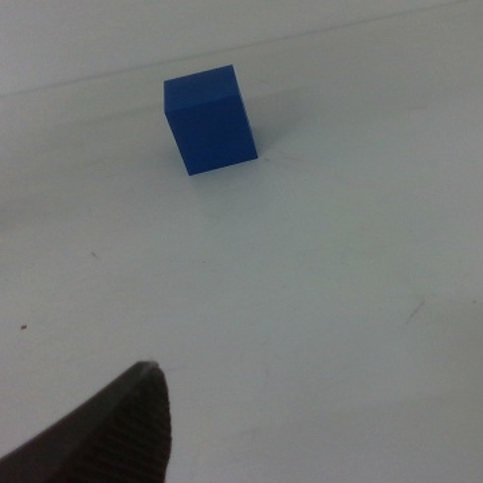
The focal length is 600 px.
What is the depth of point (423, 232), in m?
0.342
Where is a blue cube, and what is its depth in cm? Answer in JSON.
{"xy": [209, 118], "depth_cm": 41.1}
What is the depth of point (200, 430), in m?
0.265
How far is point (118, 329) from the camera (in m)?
0.324
